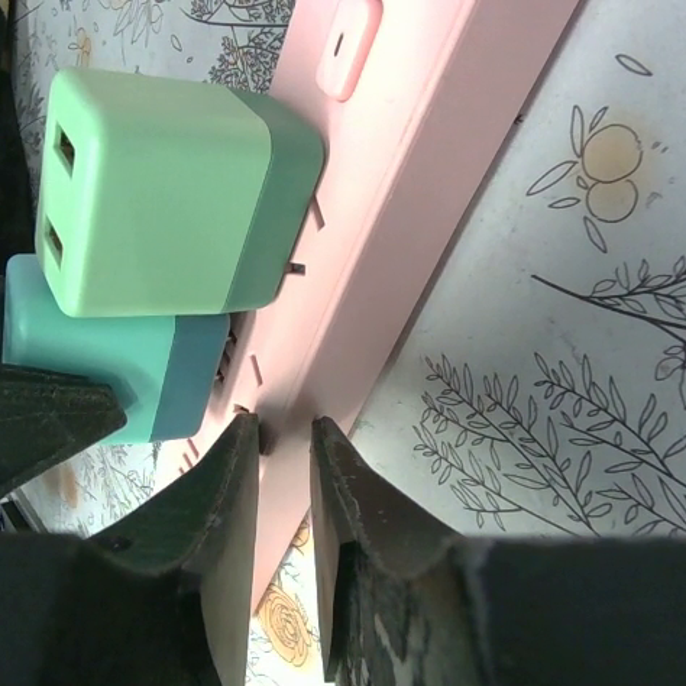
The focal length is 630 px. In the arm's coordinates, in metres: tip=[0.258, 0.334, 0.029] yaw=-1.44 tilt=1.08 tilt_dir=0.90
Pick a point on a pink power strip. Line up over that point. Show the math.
Pink power strip: at (408, 75)
Where the gripper would land: (286, 431)
Offset right in the picture ≈ 0.042 m
Offset up in the picture ≈ 0.071 m
Picture right, in the arm's axes = (cos(yaw), sin(yaw)) = (cos(-1.44), sin(-1.44)) = (0.130, -0.991)
Picture up, in the arm's axes = (-sin(yaw), cos(yaw)) = (0.991, 0.130)
Move = offset right * picture right + offset up * picture up = 0.042 * (0.130, -0.991) + 0.071 * (0.991, 0.130) = (0.076, -0.032) m
Goal = tip + move = (0.258, 0.334) + (0.076, -0.032) = (0.334, 0.302) m
Length of the move = sqrt(0.076^2 + (-0.032)^2) = 0.082 m
Lined up before the move (within 0.02 m)? 0.082 >= 0.02, so no
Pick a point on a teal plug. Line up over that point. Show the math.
Teal plug: at (149, 355)
Where the gripper would land: (286, 431)
Offset right in the picture ≈ -0.007 m
Offset up in the picture ≈ 0.021 m
Picture right, in the arm's axes = (cos(yaw), sin(yaw)) = (cos(-1.44), sin(-1.44)) = (0.130, -0.991)
Picture up, in the arm's axes = (-sin(yaw), cos(yaw)) = (0.991, 0.130)
Move = offset right * picture right + offset up * picture up = -0.007 * (0.130, -0.991) + 0.021 * (0.991, 0.130) = (0.020, 0.010) m
Goal = tip + move = (0.258, 0.334) + (0.020, 0.010) = (0.278, 0.344) m
Length of the move = sqrt(0.020^2 + 0.010^2) = 0.022 m
Lined up before the move (within 0.02 m)? 0.022 >= 0.02, so no
